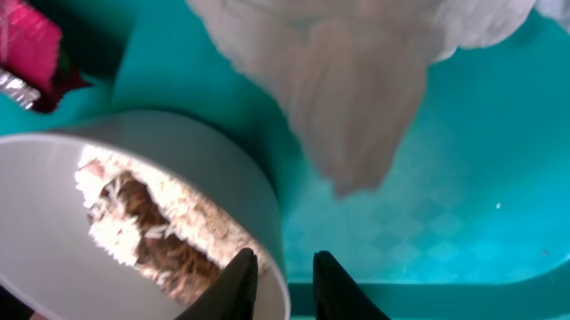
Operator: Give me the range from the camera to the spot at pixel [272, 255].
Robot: Approximately 90 mm
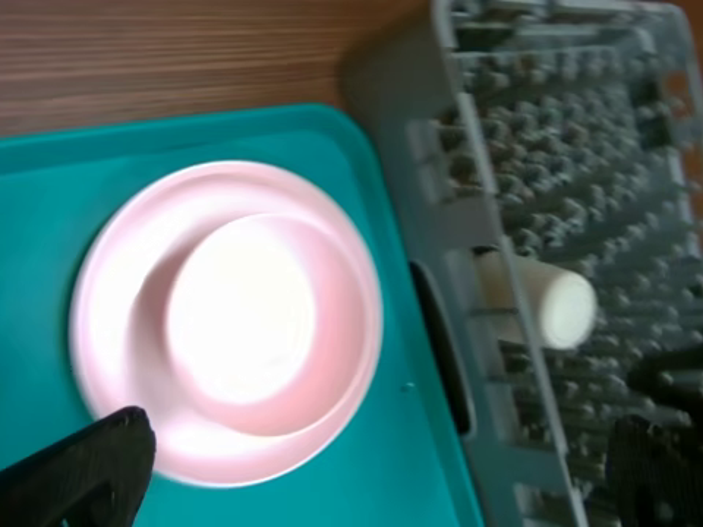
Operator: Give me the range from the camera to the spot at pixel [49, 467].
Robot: Approximately 70 mm
